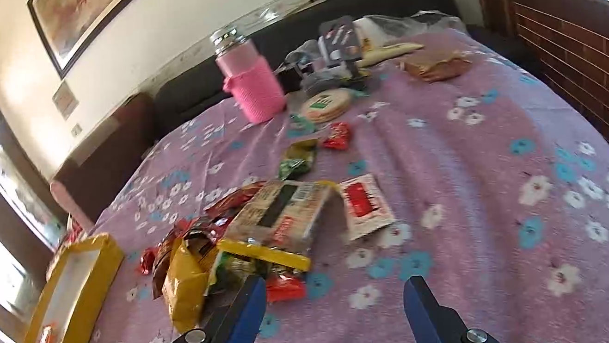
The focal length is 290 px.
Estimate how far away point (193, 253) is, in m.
0.26
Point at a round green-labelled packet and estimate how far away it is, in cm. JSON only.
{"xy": [328, 104], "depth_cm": 39.3}
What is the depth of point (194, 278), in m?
0.21
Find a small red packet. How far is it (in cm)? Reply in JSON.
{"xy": [285, 288], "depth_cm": 20.3}
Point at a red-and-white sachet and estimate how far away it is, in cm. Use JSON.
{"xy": [365, 206], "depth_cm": 23.7}
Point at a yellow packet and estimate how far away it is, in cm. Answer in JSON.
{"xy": [185, 287], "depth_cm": 20.4}
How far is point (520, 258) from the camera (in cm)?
15.3
